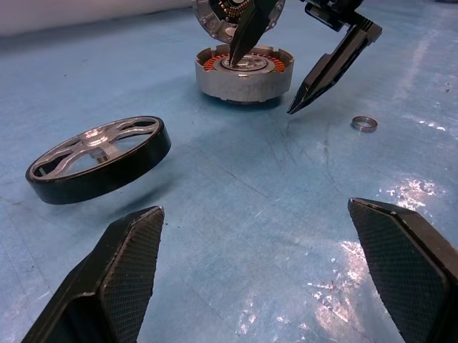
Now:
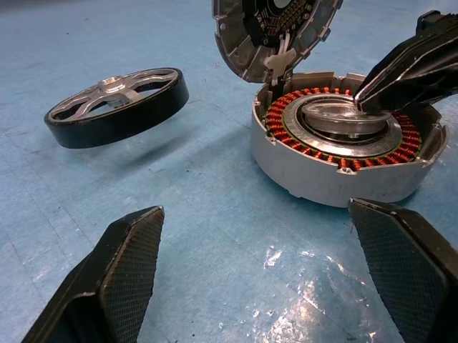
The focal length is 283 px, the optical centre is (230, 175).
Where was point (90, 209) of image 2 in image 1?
[64, 268]
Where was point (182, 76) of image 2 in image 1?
[163, 126]
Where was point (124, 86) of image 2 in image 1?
[106, 138]
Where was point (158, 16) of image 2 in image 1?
[154, 56]
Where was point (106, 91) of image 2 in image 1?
[88, 144]
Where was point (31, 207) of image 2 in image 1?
[4, 266]
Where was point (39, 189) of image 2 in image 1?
[16, 244]
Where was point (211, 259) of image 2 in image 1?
[181, 327]
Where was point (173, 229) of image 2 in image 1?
hidden
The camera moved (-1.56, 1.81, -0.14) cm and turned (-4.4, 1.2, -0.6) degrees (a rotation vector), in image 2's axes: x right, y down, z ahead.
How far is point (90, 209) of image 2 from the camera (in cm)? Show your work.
Same point in image 1: (64, 268)
Lens distortion: small
Without the rotation = (64, 268) rotated by (4.4, -1.2, 0.6) degrees = (59, 244)
Shift in y = 244 − 209 = 35 px
Pixels from centre = 244 − 175 = 69 px
Depth = (focal length × move down − pixels from centre × move ahead) / shift = (283 × 1.81 − 69 × (-0.14)) / 35 = (512.23 − (-9.66)) / 35 = 521.89 / 35 = 14.9 cm
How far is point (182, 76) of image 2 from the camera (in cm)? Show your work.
Same point in image 1: (163, 126)
Lens distortion: small
Without the rotation = (163, 126) rotated by (4.4, -1.2, 0.6) degrees = (156, 102)
Shift in x = 156 − 182 = -26 px
Pixels from centre = 156 − 230 = -74 px
Depth = (focal length × move right − pixels from centre × move ahead) / shift = (283 × (-1.56) − (-74) × (-0.14)) / (-26) = (-441.48 − 10.36) / (-26) = -451.84 / (-26) = 17.4 cm
